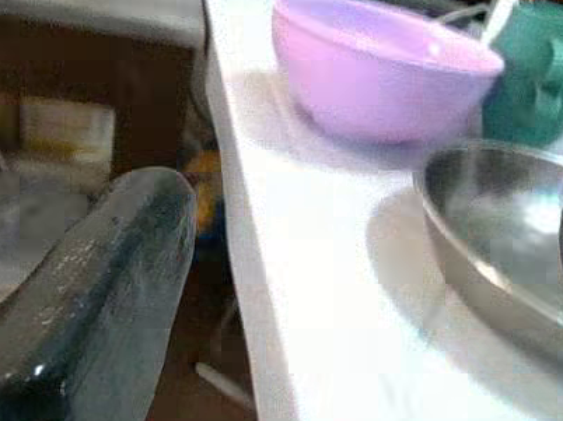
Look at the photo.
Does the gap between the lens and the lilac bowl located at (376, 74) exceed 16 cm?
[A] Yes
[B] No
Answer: A
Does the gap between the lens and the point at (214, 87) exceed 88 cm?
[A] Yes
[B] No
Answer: B
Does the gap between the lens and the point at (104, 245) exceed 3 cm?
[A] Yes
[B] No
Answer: A
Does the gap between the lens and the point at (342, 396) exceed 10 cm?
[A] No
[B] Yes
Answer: B
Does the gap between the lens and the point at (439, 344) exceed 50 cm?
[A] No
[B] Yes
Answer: A
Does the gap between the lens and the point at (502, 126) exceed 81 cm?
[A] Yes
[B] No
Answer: B
